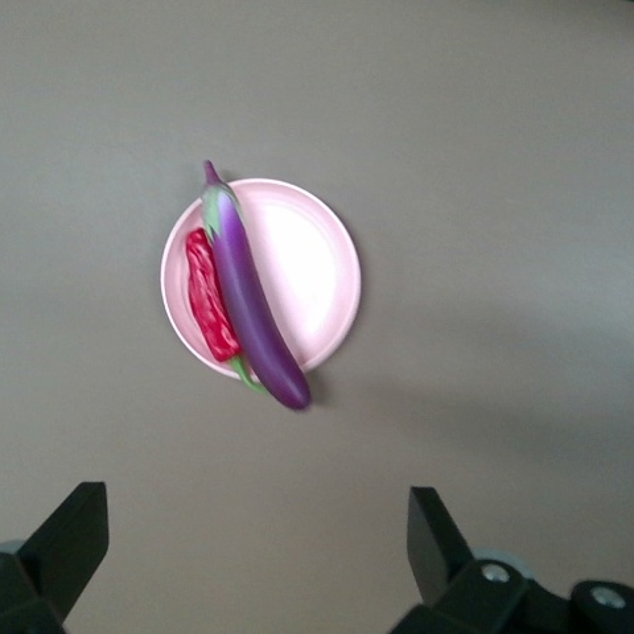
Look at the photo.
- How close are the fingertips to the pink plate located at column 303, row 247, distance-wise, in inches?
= 14.8
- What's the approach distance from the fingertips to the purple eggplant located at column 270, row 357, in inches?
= 12.4
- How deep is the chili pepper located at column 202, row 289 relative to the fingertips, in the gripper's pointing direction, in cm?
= 34.8
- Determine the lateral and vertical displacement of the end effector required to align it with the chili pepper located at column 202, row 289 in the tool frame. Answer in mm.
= left: 77, up: 64
